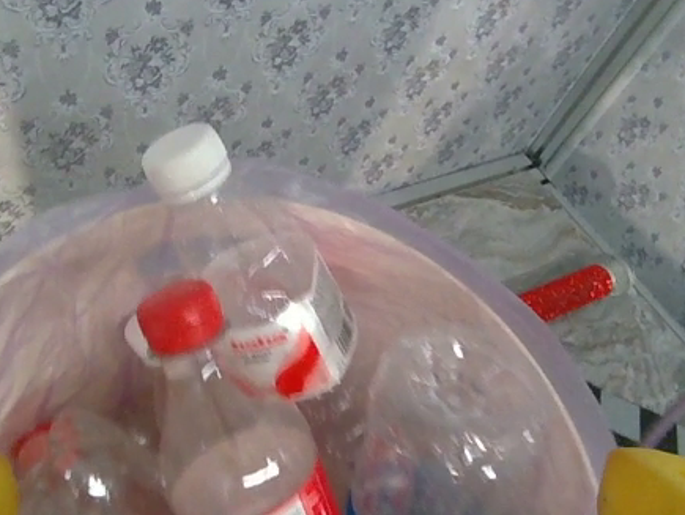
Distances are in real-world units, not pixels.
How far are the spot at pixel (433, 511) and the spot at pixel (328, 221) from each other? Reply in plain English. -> It comes to 132 mm.
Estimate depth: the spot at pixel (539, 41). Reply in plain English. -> It's 693 mm away.
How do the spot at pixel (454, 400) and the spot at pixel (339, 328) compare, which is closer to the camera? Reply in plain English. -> Looks like the spot at pixel (454, 400).
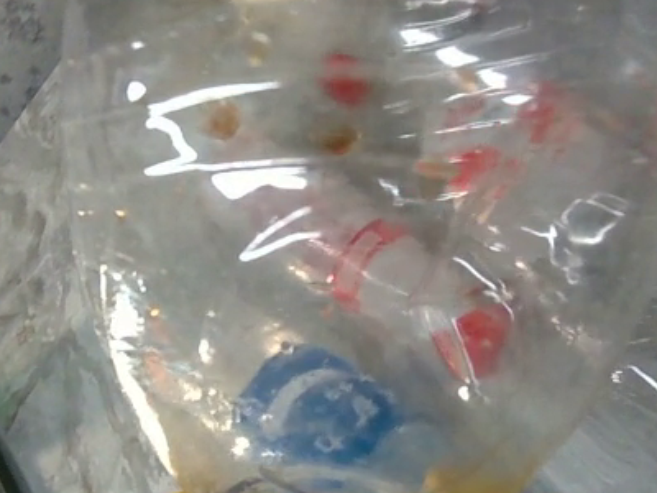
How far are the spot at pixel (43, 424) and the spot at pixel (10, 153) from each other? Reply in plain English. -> It comes to 307 mm.
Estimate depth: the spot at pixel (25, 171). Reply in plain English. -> It's 573 mm away.
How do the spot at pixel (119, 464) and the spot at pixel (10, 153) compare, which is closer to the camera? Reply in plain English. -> Looks like the spot at pixel (119, 464).
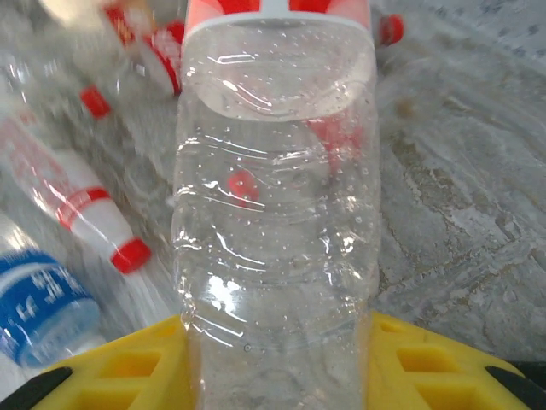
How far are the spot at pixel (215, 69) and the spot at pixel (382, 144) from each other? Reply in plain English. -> It comes to 294 mm.
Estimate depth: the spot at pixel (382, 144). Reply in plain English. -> It's 356 mm away.
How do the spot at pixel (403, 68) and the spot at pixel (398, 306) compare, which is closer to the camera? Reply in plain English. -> Looks like the spot at pixel (398, 306).
